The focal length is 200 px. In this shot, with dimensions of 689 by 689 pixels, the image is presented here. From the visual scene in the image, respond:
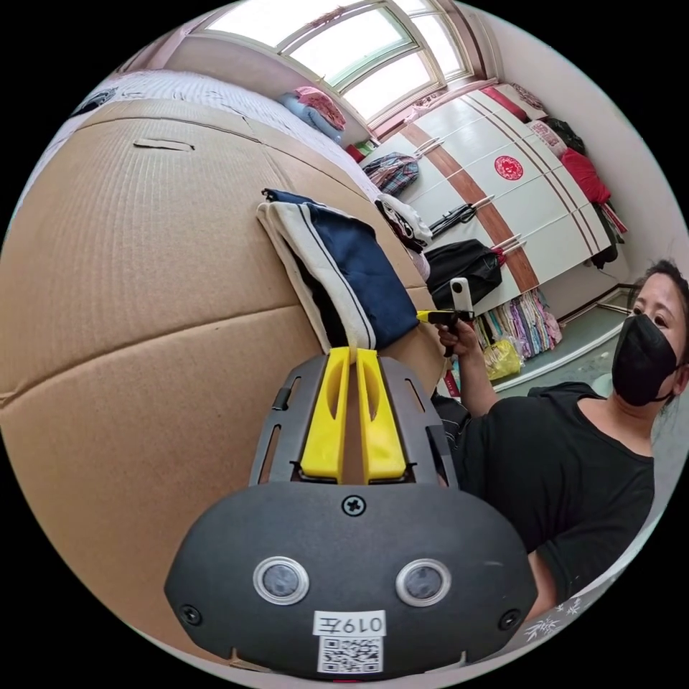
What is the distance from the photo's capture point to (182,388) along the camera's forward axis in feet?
0.370

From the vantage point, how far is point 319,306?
229 mm

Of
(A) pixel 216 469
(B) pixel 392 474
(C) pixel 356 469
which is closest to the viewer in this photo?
(B) pixel 392 474

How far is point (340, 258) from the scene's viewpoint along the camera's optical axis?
0.279 m

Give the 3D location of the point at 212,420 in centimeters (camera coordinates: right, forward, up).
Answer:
(-9.8, 12.1, -5.1)

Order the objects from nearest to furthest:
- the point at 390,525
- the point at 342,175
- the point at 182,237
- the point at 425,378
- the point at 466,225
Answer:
the point at 390,525, the point at 182,237, the point at 425,378, the point at 342,175, the point at 466,225

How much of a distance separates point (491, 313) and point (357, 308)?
2424 millimetres

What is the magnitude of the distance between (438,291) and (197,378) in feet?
7.393

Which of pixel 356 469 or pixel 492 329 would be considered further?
pixel 492 329

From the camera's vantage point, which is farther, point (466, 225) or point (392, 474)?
point (466, 225)

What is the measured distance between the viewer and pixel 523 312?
5.755 feet

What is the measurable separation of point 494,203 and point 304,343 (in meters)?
2.663

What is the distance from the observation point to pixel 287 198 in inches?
9.91

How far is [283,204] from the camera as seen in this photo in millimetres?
212

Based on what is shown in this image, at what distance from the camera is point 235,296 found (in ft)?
0.568

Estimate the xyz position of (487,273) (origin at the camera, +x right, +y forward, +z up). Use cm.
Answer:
(141.8, 168.3, 76.2)

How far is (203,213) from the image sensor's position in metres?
0.168

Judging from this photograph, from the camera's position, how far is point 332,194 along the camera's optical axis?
1.671ft

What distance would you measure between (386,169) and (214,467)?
286.3 centimetres

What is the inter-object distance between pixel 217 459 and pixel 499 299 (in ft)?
8.333

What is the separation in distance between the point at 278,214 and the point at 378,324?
0.204 meters

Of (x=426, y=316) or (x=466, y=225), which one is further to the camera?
(x=466, y=225)

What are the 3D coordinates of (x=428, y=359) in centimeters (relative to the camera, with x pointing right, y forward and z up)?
(21.1, 50.9, -2.7)
